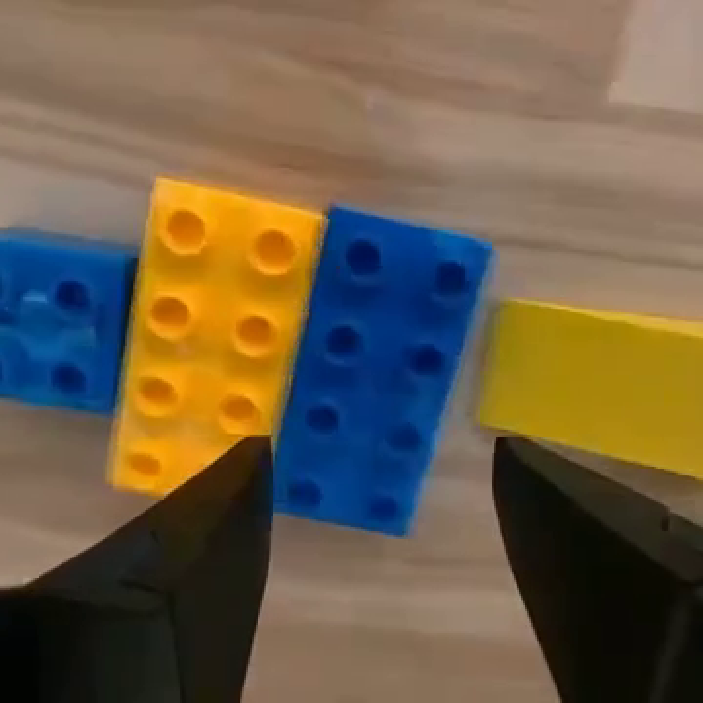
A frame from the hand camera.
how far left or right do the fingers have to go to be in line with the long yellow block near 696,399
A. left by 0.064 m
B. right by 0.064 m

B. right by 0.064 m

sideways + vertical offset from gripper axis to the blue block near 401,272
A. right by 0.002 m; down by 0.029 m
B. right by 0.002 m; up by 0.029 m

B. right by 0.002 m; up by 0.029 m

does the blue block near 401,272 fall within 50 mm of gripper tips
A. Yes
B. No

A. Yes

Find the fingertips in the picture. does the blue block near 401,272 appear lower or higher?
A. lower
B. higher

B. higher

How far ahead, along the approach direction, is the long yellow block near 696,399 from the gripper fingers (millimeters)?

23 mm.

